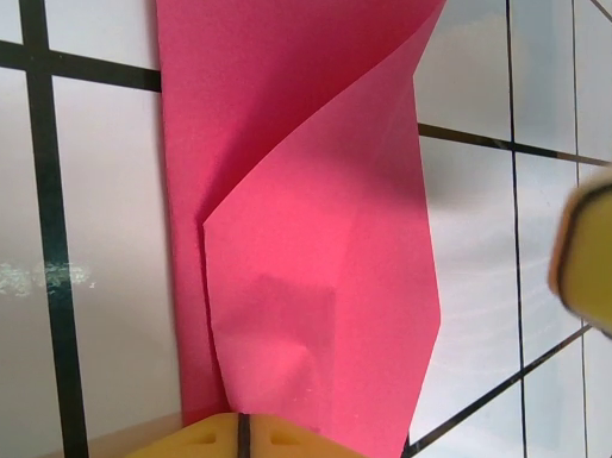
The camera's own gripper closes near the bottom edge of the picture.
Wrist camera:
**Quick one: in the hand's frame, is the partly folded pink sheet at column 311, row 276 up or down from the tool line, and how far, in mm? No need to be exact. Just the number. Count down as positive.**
-20

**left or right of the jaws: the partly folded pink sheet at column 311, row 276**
right

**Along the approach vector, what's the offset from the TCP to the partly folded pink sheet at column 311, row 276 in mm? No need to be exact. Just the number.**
31

